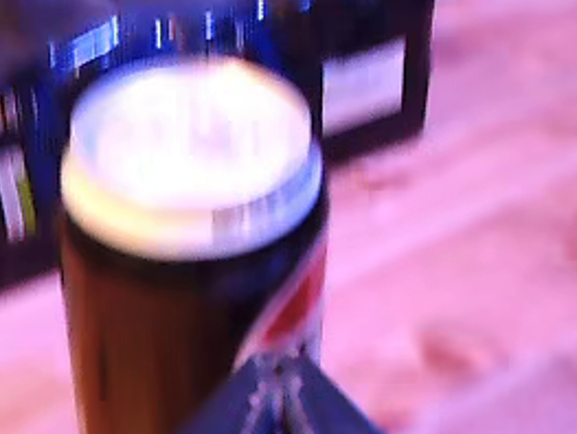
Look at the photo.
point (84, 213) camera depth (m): 0.208
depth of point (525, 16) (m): 0.799
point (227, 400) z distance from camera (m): 0.116
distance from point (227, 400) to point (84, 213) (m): 0.102
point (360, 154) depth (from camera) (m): 0.615
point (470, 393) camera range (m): 0.472
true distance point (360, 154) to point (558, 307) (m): 0.157
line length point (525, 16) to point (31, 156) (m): 0.470
